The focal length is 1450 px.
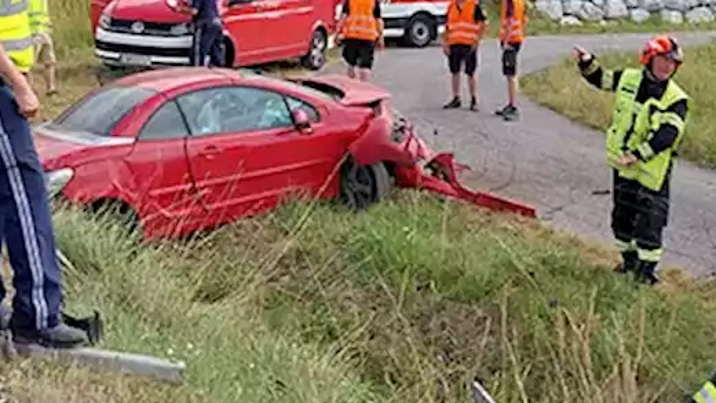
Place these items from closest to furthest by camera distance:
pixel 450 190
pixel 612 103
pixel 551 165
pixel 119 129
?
pixel 119 129, pixel 450 190, pixel 551 165, pixel 612 103

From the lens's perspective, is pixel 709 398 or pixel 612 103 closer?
pixel 709 398

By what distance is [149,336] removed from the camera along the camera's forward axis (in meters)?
6.28

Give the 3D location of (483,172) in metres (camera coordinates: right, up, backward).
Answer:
(1.20, 0.27, -13.85)

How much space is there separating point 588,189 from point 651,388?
554 centimetres

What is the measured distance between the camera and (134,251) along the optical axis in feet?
28.6

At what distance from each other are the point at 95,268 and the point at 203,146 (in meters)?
2.74

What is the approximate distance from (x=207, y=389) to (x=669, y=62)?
15.5 feet

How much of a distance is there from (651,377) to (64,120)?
473cm

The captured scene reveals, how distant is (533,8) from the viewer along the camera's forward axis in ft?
101

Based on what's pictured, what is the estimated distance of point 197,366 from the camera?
19.5 ft

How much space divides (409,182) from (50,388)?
7035 mm

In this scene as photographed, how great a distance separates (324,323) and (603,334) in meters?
1.74

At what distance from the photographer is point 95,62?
21206 mm

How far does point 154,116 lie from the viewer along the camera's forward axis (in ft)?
33.3

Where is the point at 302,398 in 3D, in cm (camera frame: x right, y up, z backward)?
(-25, -88, -650)

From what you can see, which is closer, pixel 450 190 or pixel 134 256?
pixel 134 256

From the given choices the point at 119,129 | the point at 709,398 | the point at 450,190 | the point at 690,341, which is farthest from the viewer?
the point at 450,190

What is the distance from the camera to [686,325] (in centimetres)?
844

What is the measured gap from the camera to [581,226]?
1158 cm

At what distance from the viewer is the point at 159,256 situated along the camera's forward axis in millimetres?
8989

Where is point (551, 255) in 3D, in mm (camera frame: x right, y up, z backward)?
(1304, -362, -9769)

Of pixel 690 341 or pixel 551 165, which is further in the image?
pixel 551 165
